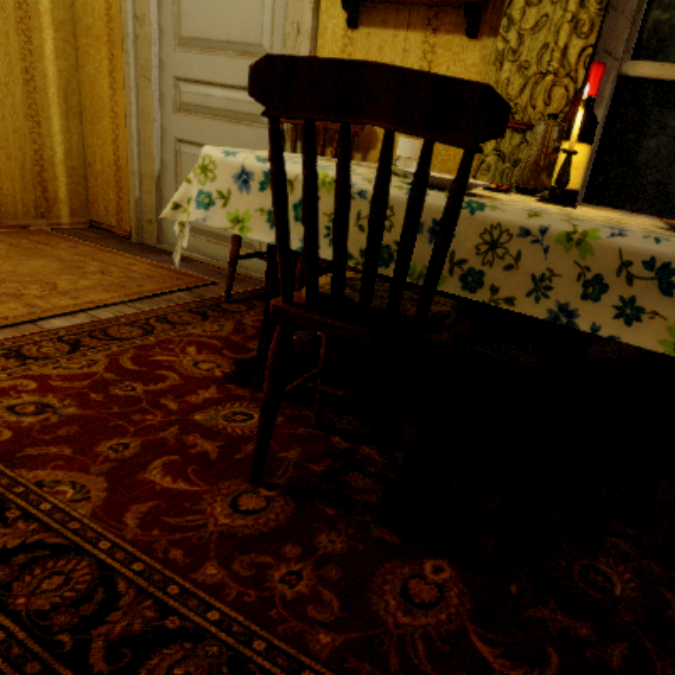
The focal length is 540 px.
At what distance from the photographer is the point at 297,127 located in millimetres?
3343

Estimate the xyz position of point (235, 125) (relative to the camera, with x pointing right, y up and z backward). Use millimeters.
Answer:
(-626, 1330, -3734)

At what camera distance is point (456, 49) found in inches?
110

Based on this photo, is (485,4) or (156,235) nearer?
(485,4)

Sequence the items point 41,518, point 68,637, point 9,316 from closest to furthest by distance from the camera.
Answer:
1. point 68,637
2. point 41,518
3. point 9,316

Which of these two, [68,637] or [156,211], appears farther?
[156,211]

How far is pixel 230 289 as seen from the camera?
3.20 meters

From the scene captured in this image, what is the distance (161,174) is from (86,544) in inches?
134

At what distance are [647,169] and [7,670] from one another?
285 centimetres

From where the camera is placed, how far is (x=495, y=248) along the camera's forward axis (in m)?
1.43

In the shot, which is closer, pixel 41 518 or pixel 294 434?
pixel 41 518

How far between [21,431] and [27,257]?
2.18m

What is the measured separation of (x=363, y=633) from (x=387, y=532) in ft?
1.16

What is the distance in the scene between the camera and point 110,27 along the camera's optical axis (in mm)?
4093

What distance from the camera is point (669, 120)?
2.37 metres

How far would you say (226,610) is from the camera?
1148 millimetres

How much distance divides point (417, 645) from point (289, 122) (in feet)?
9.37

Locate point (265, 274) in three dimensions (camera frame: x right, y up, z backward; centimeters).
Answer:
(-43, 37, -352)

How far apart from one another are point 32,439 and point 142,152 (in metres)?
2.99

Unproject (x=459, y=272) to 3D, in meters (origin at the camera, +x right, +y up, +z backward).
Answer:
(0.35, 0.17, -1.50)

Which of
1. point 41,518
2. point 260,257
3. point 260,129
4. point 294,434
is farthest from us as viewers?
point 260,129

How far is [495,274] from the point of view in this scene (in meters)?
1.44

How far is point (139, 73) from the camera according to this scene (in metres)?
4.04
